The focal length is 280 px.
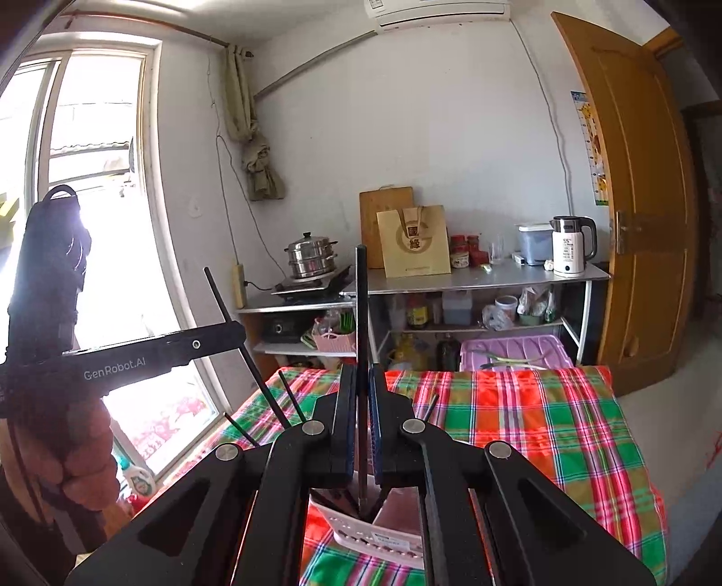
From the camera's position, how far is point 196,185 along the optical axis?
1158mm

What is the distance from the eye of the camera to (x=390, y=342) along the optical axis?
1530 millimetres

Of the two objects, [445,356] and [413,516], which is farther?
[445,356]

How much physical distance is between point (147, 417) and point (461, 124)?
2.811 m

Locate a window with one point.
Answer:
(90,180)

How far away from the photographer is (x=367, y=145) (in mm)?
1386

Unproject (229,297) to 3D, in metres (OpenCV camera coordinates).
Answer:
(-0.701, -0.030, 1.391)

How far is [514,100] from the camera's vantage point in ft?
3.308

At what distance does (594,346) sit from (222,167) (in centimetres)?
213.8

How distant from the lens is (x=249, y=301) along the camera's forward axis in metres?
1.490

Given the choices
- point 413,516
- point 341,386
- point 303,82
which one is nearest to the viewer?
point 341,386

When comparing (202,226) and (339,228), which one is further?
(339,228)

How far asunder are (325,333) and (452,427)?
966 mm

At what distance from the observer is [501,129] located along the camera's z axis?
1108 mm

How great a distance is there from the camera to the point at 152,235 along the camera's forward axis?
1033 millimetres

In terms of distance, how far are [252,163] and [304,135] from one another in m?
0.364

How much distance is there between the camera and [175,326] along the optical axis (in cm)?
119.1

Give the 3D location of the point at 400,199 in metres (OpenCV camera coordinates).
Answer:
(0.218, -0.551, 1.399)
